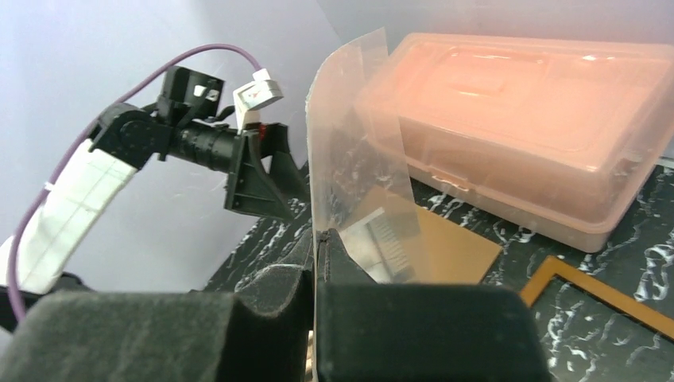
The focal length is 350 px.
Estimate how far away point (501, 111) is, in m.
0.44
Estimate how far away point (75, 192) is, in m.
0.39
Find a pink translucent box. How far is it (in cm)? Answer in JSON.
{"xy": [536, 117], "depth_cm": 41.0}
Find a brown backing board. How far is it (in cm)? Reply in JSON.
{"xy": [553, 268], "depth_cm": 48.9}
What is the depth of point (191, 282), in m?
0.88
